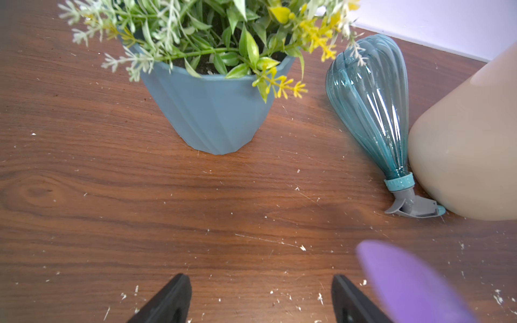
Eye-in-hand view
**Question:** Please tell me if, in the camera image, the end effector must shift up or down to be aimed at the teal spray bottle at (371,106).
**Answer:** Up.

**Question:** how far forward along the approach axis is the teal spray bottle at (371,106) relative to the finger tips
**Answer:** About 6.9 inches, forward only.

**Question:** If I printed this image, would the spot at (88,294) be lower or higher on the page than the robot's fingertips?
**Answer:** The spot at (88,294) is lower in the image.

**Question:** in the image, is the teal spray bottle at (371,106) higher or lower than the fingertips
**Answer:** The teal spray bottle at (371,106) is higher in the image.

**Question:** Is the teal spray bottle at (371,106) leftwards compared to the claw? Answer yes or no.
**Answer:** No

